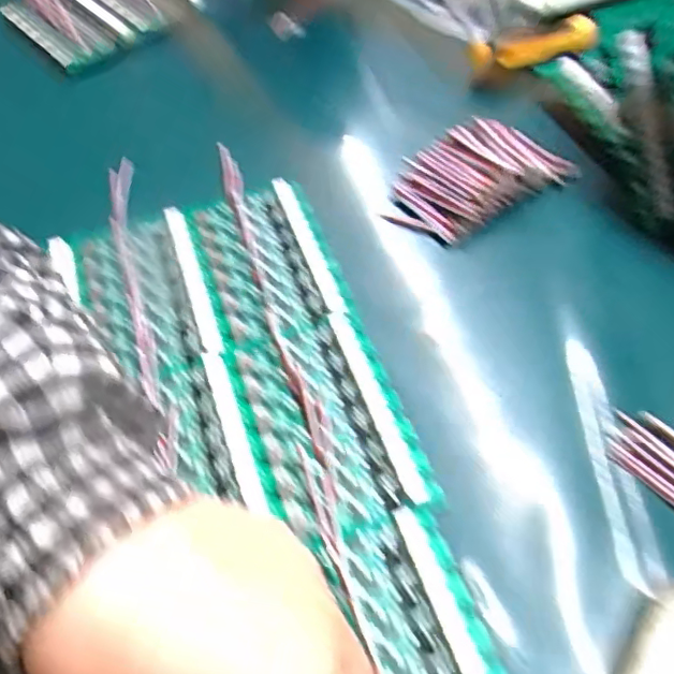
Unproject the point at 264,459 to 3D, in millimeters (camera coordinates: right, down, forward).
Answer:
(-32, 53, 262)

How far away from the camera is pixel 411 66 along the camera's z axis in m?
0.483

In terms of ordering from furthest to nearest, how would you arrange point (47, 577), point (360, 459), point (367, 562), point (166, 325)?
point (166, 325)
point (360, 459)
point (367, 562)
point (47, 577)

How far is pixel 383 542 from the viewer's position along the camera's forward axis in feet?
0.784

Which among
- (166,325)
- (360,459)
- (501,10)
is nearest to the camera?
(360,459)

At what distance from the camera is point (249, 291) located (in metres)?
0.313

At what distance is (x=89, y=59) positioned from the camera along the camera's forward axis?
0.427m

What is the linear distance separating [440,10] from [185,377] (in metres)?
0.328

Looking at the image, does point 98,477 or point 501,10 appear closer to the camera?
point 98,477

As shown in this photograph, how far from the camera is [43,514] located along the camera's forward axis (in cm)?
15.2

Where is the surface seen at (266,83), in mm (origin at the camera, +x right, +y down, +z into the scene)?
(-72, -260, 616)

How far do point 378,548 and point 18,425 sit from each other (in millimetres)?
142

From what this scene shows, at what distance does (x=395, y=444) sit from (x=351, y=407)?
0.087 feet

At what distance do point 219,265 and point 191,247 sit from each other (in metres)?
0.020

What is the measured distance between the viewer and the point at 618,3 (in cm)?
38.3

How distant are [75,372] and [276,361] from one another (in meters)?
0.125

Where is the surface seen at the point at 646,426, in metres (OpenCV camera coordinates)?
(0.134, 0.039, 0.261)

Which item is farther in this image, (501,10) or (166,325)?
(501,10)

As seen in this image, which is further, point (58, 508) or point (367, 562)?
point (367, 562)

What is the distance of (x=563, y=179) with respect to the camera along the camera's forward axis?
34.1 centimetres

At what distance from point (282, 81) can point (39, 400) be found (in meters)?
0.518

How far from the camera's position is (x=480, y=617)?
0.730ft

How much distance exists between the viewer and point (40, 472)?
161 mm
